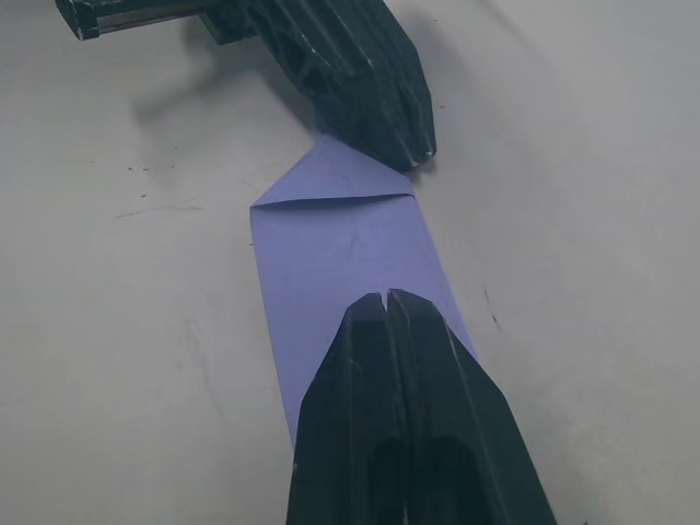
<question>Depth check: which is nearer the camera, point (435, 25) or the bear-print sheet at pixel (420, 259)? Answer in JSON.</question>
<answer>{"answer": null}</answer>
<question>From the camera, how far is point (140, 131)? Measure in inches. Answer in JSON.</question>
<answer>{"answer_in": 5.3}</answer>
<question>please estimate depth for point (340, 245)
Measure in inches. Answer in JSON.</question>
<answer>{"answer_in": 4.5}</answer>
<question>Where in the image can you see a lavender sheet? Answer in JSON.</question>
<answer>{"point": [350, 246]}</answer>
